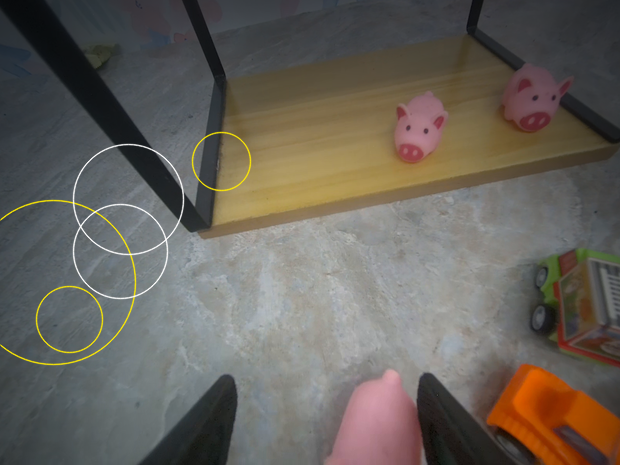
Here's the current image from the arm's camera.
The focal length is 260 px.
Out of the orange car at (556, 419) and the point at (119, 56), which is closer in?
The orange car at (556, 419)
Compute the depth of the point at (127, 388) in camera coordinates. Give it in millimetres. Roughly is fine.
136 millimetres
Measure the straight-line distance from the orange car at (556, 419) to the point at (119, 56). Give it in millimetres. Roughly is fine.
582 millimetres
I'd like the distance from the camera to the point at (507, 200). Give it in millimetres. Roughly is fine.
164 millimetres
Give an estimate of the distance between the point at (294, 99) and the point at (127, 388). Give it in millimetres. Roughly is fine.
237 millimetres
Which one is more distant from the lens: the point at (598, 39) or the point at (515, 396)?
The point at (598, 39)
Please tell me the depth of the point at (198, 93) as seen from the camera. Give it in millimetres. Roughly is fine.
311 millimetres
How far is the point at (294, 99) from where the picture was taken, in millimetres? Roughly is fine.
252 millimetres
